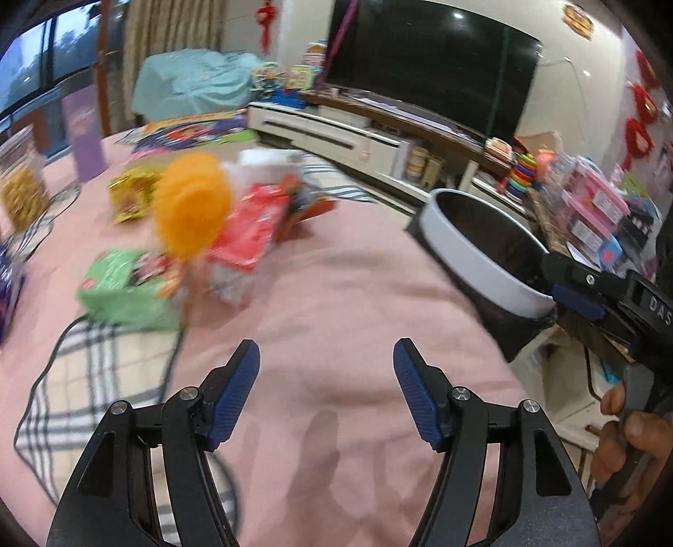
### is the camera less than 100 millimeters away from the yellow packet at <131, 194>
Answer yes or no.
No

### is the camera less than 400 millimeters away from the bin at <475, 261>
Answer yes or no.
Yes

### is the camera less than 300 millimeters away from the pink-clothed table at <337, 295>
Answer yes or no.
Yes

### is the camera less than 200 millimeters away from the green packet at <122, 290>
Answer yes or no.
Yes

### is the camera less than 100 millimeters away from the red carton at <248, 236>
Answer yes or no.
No

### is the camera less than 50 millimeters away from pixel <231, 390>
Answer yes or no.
No

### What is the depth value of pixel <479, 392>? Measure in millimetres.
The z-distance from the camera to pixel <479, 392> is 149 millimeters.

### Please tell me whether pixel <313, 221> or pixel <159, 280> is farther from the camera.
Of pixel <313, 221> and pixel <159, 280>, the more remote from the camera is pixel <313, 221>.

